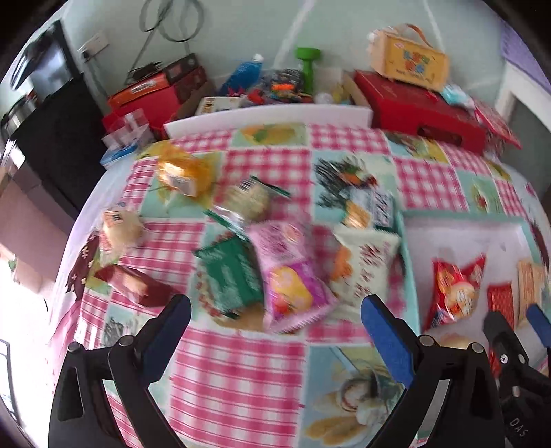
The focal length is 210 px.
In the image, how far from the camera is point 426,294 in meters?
0.174

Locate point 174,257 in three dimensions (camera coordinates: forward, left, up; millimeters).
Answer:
(228, 117, -24)

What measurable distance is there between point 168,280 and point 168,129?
0.331 meters

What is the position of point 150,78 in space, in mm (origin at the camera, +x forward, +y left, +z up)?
(354, 317, 405)

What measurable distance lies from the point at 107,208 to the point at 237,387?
267mm

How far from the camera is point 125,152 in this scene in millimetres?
406

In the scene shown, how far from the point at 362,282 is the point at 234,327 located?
125mm

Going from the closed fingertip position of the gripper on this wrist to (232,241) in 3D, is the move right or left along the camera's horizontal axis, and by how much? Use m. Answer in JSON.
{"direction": "left", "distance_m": 0.041}

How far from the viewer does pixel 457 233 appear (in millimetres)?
200

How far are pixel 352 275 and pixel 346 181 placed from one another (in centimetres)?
13.6

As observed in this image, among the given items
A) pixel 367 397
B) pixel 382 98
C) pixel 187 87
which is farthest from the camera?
pixel 187 87

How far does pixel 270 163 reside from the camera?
0.917 ft

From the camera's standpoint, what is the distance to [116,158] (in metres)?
0.413

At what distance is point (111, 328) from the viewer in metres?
0.189

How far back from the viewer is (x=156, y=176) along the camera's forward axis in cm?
29.6

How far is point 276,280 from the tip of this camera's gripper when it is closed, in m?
0.040

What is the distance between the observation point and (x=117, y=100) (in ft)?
1.275

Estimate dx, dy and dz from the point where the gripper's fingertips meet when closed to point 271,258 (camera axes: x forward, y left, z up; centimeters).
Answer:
(5.0, 0.3, 1.6)

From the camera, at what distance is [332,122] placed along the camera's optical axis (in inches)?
12.91

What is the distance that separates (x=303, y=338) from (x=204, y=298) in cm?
10.5

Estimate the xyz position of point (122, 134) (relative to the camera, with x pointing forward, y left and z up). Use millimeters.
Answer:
(377, 375, 252)

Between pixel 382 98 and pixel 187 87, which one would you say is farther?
pixel 187 87

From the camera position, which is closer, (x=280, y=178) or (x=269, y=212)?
(x=269, y=212)

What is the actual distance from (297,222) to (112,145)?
540 millimetres

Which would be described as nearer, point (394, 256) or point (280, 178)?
point (394, 256)

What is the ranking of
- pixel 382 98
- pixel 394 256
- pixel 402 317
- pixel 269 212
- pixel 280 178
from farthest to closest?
pixel 382 98 → pixel 280 178 → pixel 269 212 → pixel 394 256 → pixel 402 317

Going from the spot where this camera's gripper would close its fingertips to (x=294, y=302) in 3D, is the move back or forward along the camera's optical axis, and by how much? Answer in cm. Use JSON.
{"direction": "forward", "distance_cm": 3.2}
